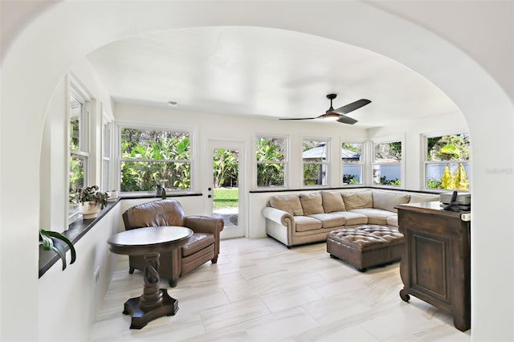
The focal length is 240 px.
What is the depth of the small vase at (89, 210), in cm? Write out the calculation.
Endpoints: (79, 210), (100, 210)
Real size ≈ 17.9 cm
Apparent size = 100 − 79 = 21 px
Distance from the camera = focal length × real size / apparent size = 240 × 17.9 / 21 = 204.6 cm
